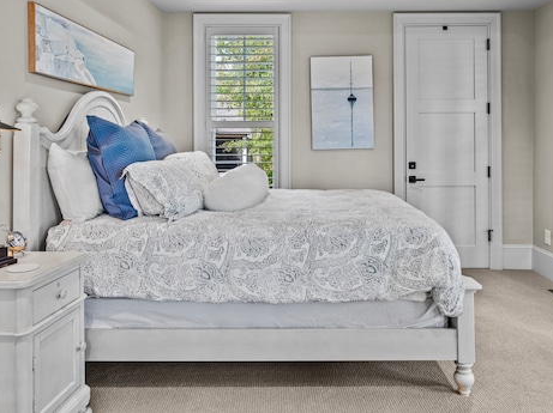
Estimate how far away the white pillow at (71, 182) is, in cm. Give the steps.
Edges: (56, 143), (77, 222)
Physical span ≈ 40.6 cm
Span in the image = √((77 − 56)² + (222 − 143)²) = 82 px
Focal length ≈ 440 px
Depth = focal length × physical span / span in the image = 440 × 40.6 / 82 = 217.9 cm
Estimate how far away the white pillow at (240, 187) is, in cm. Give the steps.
Edges: (203, 202), (268, 178)
Physical span ≈ 39.9 cm
Span in the image = √((268 − 203)² + (202 − 178)²) = 69 px
Depth = focal length × physical span / span in the image = 440 × 39.9 / 69 = 254.4 cm
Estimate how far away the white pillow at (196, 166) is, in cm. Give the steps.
Edges: (170, 154), (210, 182)
Physical span ≈ 34.2 cm
Span in the image = √((210 − 170)² + (182 − 154)²) = 49 px
Depth = focal length × physical span / span in the image = 440 × 34.2 / 49 = 307.1 cm
